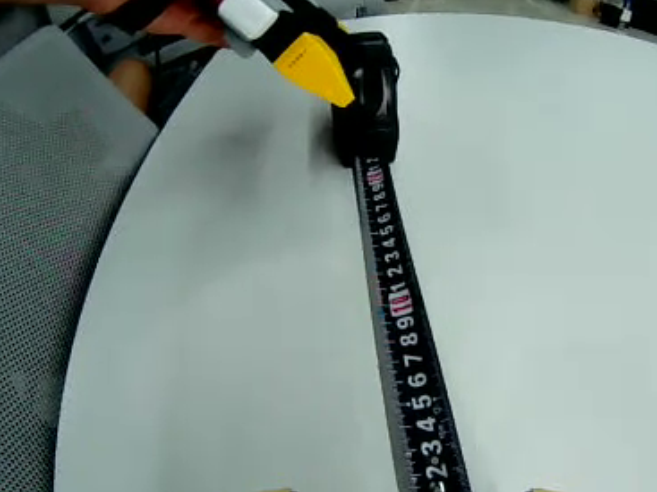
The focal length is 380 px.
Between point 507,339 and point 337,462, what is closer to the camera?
point 337,462

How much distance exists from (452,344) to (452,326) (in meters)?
0.010

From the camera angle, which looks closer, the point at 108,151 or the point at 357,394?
the point at 357,394

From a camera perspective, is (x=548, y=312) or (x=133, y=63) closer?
(x=548, y=312)

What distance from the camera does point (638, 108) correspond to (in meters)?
0.299

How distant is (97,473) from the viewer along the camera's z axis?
15.7 cm

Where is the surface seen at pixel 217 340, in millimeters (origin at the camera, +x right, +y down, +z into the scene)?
(-61, 49, 196)

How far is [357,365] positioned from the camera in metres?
0.171

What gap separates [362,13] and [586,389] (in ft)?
3.565

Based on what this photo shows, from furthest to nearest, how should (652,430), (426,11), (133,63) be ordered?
(426,11) → (133,63) → (652,430)

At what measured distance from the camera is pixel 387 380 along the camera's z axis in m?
0.157

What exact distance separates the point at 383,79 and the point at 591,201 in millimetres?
162

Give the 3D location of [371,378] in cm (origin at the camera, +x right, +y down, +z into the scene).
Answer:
(1.9, 6.0, 16.6)

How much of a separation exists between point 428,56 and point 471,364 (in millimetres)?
370

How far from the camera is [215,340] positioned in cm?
19.6

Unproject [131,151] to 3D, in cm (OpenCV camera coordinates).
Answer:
(-21.4, -11.0, 36.5)

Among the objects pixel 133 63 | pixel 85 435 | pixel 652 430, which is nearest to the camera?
pixel 652 430

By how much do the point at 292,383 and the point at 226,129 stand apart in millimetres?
265

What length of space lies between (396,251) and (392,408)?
3.21 inches

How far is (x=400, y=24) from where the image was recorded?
0.503 meters

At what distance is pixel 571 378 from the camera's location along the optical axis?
14.4 centimetres

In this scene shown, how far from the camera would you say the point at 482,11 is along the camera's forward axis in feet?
10.040

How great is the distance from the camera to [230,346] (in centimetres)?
19.2
